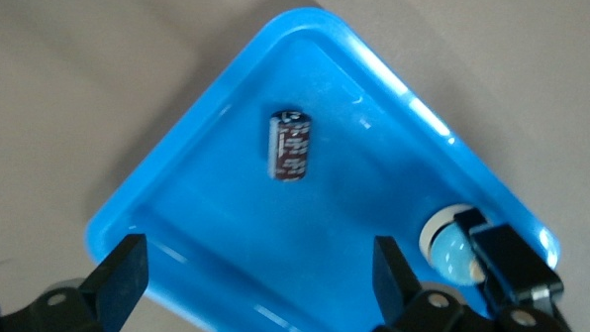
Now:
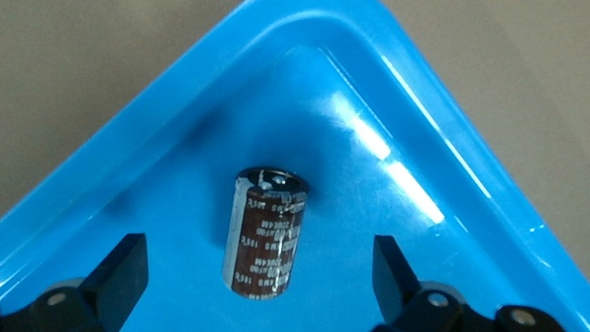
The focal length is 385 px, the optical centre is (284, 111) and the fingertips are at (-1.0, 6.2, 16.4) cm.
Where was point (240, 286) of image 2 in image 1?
[278, 175]
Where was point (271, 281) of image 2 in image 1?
[295, 171]
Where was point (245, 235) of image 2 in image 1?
[278, 148]
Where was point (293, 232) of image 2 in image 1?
[305, 143]
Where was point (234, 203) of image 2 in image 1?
[270, 131]
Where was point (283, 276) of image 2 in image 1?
[301, 168]
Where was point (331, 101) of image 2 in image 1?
[319, 68]
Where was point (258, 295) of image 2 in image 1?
[289, 179]
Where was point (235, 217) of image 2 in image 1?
[271, 139]
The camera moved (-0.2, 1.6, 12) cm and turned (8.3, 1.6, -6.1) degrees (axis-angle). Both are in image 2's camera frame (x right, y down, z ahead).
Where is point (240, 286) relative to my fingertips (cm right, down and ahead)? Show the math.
In image 1: (278, 175)
Lens distortion: small
With the camera's turn undone = (278, 175) rotated by (-8.3, -1.6, 6.1) degrees = (257, 233)
Disparity in y = 233 - 286 = -53 px
Pixels from centre = 233 - 111 = 122 px
Depth = (focal length * move down - pixels from centre * move ahead) / disparity = (385 * 1.6 - 122 * 12) / (-53) = (616 - 1464) / (-53) = -848 / (-53) = 16.0 cm
Right of the camera = (x - centre x) * depth / focal length = (240 - 284) * 16.0 / 385 = -1.8 cm
Down from the camera = (y - centre y) * depth / focal length = (286 - 111) * 16.0 / 385 = 7.3 cm
From the fingertips = (right, down, depth) - fingertips = (-1.8, 7.3, 16.0) - (-1.0, 6.2, 16.4) = (-0.8, 1.1, -0.4) cm
Between the fingers? maybe
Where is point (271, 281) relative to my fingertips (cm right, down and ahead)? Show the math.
In image 1: (295, 171)
Lens distortion: small
With the camera's turn undone = (295, 171) rotated by (-8.3, -1.6, 6.1) degrees = (275, 230)
Disparity in y = 230 - 281 = -51 px
Pixels from centre = 230 - 111 = 119 px
Depth = (focal length * move down - pixels from centre * move ahead) / disparity = (385 * 1.6 - 119 * 12) / (-51) = (616 - 1428) / (-51) = -812 / (-51) = 15.9 cm
Right of the camera = (x - centre x) * depth / focal length = (271 - 284) * 15.9 / 385 = -0.5 cm
Down from the camera = (y - centre y) * depth / focal length = (281 - 111) * 15.9 / 385 = 7.0 cm
From the fingertips = (right, down, depth) - fingertips = (-0.5, 7.0, 15.9) - (-1.0, 6.2, 16.4) = (0.5, 0.8, -0.5) cm
Between the fingers? yes
